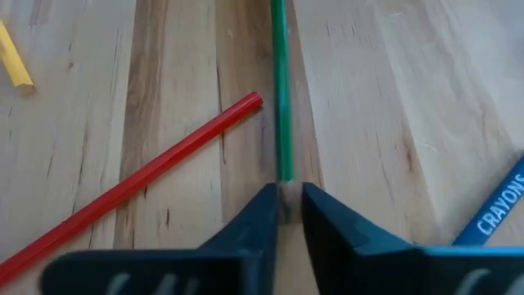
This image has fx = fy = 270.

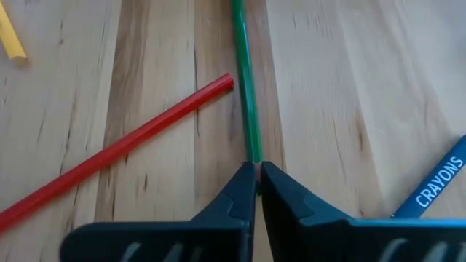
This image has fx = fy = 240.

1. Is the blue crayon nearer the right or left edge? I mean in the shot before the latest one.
right
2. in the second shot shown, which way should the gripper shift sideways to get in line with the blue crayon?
right
